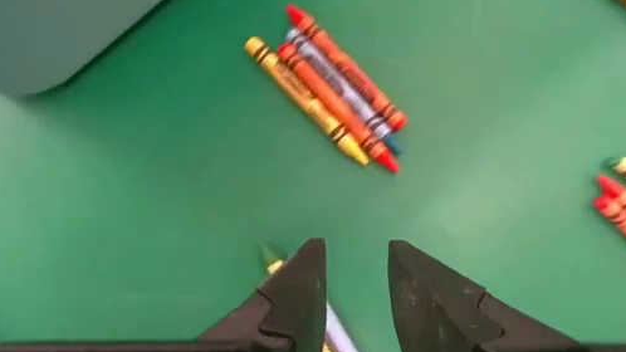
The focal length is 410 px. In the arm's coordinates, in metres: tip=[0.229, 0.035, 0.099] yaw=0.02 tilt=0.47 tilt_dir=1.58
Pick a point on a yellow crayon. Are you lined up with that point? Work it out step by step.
Yellow crayon: pixel (263, 55)
Going straight down, the gripper lands at: (341, 246)
Offset right in the image ≈ -0.042 m
Offset up in the image ≈ 0.103 m
Image right, in the arm's axes = (cos(yaw), sin(yaw)) = (cos(0.02), sin(0.02)) = (1.000, 0.020)
Image up, in the arm's axes = (-sin(yaw), cos(yaw)) = (-0.020, 1.000)
Move = offset right * image right + offset up * image up = -0.042 * (1.000, 0.020) + 0.103 * (-0.020, 1.000) = (-0.044, 0.102) m
Goal = tip + move = (0.229, 0.035) + (-0.044, 0.102) = (0.185, 0.137) m
Distance to move = sqrt((-0.044)^2 + 0.102^2) = 0.111 m
Lined up (within 0.02 m)? 0.111 >= 0.02, so no
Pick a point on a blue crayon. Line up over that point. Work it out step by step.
Blue crayon: pixel (375, 121)
Going straight down, the gripper lands at: (341, 246)
Offset right in the image ≈ 0.018 m
Offset up in the image ≈ 0.066 m
Image right, in the arm's axes = (cos(yaw), sin(yaw)) = (cos(0.02), sin(0.02)) = (1.000, 0.020)
Image up, in the arm's axes = (-sin(yaw), cos(yaw)) = (-0.020, 1.000)
Move = offset right * image right + offset up * image up = 0.018 * (1.000, 0.020) + 0.066 * (-0.020, 1.000) = (0.017, 0.066) m
Goal = tip + move = (0.229, 0.035) + (0.017, 0.066) = (0.246, 0.101) m
Distance to move = sqrt(0.017^2 + 0.066^2) = 0.068 m
Lined up to begin with (within 0.02 m)? 0.068 >= 0.02, so no
